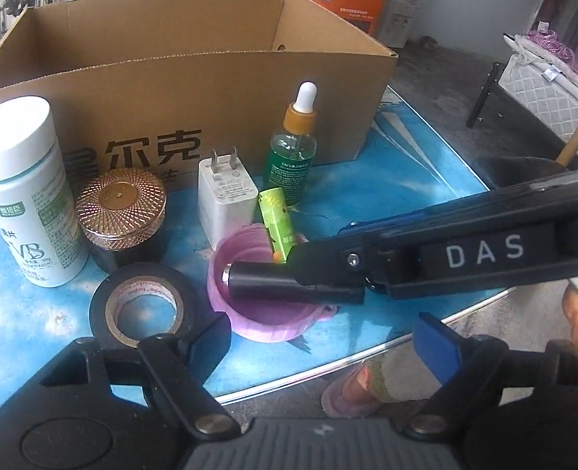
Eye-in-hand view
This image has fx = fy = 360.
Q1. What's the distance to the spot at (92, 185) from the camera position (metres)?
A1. 0.203

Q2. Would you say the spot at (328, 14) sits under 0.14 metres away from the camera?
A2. no

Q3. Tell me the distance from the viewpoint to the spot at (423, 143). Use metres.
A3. 0.401

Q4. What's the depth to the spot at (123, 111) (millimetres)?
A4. 200

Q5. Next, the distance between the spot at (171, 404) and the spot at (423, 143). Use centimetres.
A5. 40.7

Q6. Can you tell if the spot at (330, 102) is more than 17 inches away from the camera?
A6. no

